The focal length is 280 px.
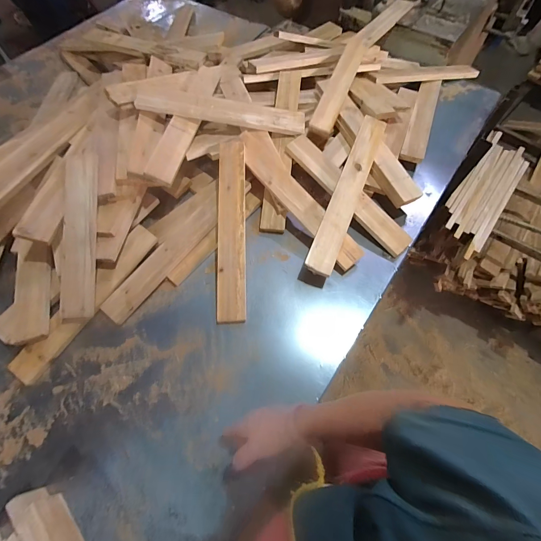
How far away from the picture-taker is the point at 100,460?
0.607m

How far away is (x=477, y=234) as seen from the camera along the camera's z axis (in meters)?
0.985

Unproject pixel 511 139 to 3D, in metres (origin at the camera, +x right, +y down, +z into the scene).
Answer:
(1.753, -0.954, 2.031)

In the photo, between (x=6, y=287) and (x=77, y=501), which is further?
(x=6, y=287)

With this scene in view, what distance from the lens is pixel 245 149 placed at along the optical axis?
80.0 cm

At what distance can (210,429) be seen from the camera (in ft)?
2.025

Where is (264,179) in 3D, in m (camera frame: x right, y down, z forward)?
(-0.017, -0.256, 0.794)

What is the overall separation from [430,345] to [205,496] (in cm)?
128.0

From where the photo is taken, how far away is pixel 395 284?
155.4cm

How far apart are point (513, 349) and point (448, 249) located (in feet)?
2.112

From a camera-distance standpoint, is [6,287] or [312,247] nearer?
[312,247]

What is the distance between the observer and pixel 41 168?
2.512ft

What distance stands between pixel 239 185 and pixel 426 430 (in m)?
0.679

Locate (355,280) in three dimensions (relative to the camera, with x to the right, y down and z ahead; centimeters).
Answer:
(22.7, 2.6, 75.1)

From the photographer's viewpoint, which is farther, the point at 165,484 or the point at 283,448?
the point at 165,484

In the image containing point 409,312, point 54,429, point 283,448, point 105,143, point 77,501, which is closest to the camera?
point 283,448

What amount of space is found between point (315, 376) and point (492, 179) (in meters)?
1.068

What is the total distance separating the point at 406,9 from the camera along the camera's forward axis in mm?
1169

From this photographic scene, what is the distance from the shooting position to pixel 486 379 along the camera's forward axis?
4.464 ft

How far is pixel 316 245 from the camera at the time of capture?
0.716 meters

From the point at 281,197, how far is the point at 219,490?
2.246 feet

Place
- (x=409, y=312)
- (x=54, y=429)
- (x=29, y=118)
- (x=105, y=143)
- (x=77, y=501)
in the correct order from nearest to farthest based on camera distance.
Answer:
1. (x=77, y=501)
2. (x=54, y=429)
3. (x=105, y=143)
4. (x=29, y=118)
5. (x=409, y=312)

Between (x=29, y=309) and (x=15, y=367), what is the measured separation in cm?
13.5
